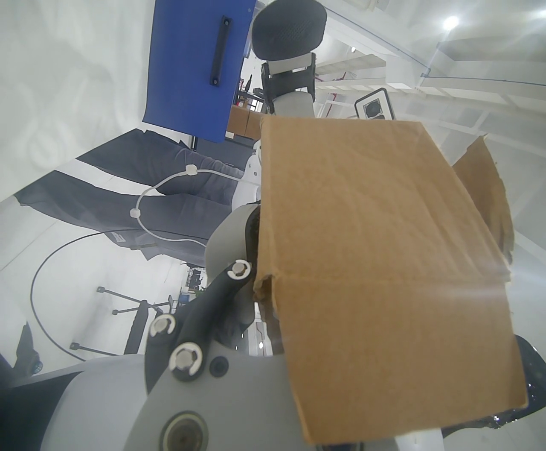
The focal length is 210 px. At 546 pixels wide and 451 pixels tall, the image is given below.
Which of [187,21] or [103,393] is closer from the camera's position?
[103,393]

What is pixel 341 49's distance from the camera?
648.0 cm

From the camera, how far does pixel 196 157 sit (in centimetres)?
80.5

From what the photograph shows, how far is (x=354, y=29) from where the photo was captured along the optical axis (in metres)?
4.981

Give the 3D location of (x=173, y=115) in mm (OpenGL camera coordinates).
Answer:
(-233, 277, -509)

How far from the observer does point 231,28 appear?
0.433m

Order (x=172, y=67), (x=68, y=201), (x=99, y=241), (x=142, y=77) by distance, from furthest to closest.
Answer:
(x=99, y=241), (x=68, y=201), (x=172, y=67), (x=142, y=77)

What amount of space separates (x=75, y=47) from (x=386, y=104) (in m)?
0.351

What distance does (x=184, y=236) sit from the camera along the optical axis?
0.746 meters

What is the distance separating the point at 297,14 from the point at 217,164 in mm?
729

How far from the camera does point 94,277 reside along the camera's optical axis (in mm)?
1669

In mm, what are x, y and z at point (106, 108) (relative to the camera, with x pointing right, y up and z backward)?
(-245, 180, -298)

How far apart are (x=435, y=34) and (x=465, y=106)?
1.932 m

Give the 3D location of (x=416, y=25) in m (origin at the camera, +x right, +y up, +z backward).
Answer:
(3.815, 5.023, -4.600)

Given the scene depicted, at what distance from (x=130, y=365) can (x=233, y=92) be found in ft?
2.072

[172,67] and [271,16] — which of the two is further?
[172,67]

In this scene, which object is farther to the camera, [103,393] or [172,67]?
[172,67]

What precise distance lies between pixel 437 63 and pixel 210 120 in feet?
25.290

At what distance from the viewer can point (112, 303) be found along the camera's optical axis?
2.023 metres

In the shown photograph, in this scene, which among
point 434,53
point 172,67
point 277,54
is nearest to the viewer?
point 277,54

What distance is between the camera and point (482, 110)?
4505 millimetres

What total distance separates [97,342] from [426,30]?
8.597 m

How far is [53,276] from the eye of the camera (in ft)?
3.937
